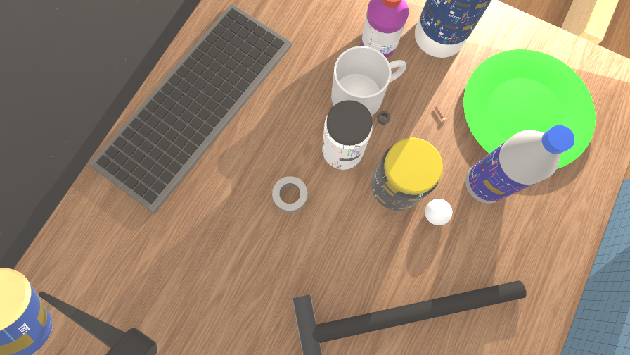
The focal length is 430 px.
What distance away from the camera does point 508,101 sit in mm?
707

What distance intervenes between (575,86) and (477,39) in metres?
0.176

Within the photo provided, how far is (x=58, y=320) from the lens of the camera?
61.8 cm

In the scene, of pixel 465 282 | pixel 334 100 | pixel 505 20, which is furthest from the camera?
pixel 505 20

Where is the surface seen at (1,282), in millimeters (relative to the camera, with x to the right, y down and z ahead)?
(-340, 113, 463)

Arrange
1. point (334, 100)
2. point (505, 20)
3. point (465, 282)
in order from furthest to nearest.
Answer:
point (505, 20), point (334, 100), point (465, 282)

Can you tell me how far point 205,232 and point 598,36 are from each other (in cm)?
146.2

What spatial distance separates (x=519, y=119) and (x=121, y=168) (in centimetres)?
64.0

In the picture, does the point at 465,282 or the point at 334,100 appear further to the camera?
the point at 334,100

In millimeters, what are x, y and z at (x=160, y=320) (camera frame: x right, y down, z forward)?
(-224, 207, 620)

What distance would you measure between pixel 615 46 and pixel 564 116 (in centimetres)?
136.7

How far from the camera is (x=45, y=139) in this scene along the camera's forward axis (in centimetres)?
63.2

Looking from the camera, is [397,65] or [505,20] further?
[505,20]

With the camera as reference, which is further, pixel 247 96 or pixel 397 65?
pixel 247 96

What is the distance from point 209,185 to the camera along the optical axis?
671 millimetres

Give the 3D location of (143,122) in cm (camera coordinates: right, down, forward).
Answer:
(-27.4, -8.8, 68.1)

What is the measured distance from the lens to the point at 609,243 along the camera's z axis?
1007 millimetres

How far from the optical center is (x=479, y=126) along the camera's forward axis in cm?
68.6

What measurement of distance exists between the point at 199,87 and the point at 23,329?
1.333 feet

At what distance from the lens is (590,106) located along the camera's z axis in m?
0.692

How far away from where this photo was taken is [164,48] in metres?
0.800

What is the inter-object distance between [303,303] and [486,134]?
1.276ft

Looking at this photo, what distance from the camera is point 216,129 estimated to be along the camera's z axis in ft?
2.228
